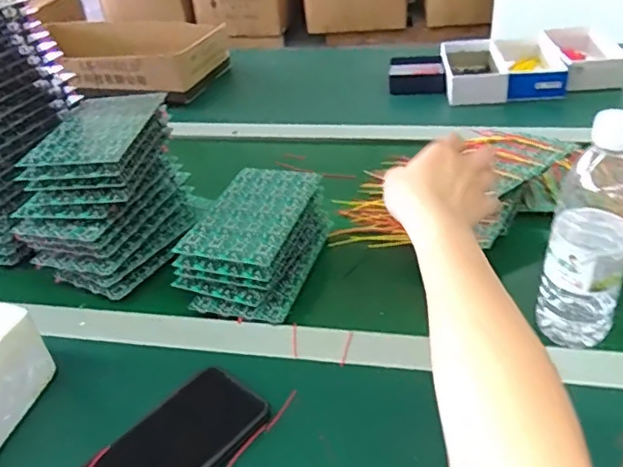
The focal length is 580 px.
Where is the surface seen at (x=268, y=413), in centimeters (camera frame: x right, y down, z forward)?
(-3.5, 14.8, 48.4)

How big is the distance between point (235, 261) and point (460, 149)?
0.781 feet

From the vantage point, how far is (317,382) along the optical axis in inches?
20.05

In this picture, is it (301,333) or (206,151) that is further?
(206,151)

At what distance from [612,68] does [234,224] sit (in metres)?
0.69

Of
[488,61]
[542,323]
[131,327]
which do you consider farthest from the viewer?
[488,61]

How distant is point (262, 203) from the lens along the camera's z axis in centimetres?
65.7

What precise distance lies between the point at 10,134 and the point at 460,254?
0.56 metres

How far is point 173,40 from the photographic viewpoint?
143.0cm

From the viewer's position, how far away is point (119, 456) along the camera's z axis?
0.46m

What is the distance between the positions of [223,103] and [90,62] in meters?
0.25

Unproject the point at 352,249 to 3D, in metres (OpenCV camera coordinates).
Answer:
(0.046, 0.018, 0.653)

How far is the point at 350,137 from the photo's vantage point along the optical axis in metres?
0.93

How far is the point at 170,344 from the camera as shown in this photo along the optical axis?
57.8 cm

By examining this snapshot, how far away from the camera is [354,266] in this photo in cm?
64.5

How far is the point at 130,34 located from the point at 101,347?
3.290 feet

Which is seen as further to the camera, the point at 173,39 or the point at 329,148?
the point at 173,39

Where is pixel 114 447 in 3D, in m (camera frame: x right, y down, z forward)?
(-0.155, 0.169, 0.471)

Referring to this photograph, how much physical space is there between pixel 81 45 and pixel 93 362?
100.0 cm

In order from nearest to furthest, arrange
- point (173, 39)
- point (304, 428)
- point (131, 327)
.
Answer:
1. point (304, 428)
2. point (131, 327)
3. point (173, 39)

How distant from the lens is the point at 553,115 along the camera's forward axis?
94.9cm

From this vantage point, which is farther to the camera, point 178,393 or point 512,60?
point 512,60

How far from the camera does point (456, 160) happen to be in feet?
1.51
